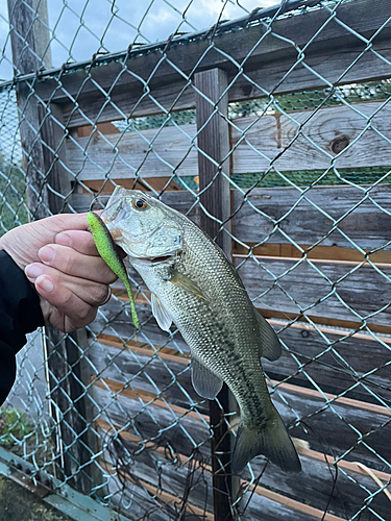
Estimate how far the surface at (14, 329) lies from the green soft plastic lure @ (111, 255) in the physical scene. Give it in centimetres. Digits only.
13.4

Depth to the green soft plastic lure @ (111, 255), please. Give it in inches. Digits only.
16.0

